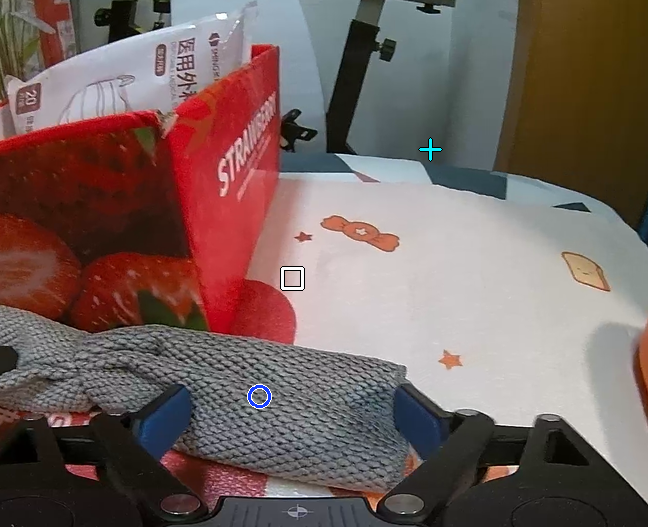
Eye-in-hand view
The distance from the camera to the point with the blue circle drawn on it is 5.4 in.
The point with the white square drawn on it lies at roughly 9.6 in from the camera.
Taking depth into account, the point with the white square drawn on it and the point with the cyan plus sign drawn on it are 40.9 in apart.
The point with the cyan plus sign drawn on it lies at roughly 45.0 in from the camera.
